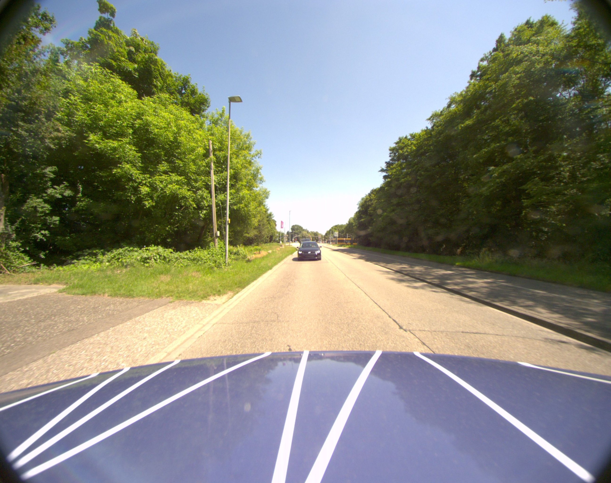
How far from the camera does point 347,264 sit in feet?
49.4

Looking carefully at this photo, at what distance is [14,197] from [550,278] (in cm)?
2034

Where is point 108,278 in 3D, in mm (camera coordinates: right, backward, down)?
(-6165, -6664, 1083)

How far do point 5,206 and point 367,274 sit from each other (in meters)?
14.0

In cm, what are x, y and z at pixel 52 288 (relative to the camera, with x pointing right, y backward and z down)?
(-713, -602, 124)

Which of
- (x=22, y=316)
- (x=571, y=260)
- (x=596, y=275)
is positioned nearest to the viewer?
(x=22, y=316)

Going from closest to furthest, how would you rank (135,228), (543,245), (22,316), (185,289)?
1. (22,316)
2. (185,289)
3. (135,228)
4. (543,245)

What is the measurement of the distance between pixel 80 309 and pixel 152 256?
160 inches

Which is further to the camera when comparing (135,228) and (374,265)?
(374,265)

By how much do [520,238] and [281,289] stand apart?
17.0 metres

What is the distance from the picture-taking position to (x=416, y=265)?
14.9 m

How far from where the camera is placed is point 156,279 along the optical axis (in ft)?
22.8

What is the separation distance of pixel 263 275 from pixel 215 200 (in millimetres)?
5417

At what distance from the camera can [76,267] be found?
7.86 metres

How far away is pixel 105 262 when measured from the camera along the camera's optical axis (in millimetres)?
7822

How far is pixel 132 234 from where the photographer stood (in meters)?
11.7

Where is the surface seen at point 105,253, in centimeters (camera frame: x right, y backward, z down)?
(-859, -913, 39)

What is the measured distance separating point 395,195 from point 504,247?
1460cm

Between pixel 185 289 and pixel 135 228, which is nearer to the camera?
pixel 185 289

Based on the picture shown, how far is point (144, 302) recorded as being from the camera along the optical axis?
5346 millimetres

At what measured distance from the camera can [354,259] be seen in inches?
801

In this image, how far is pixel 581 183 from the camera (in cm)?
1137

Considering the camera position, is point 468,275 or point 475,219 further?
point 475,219
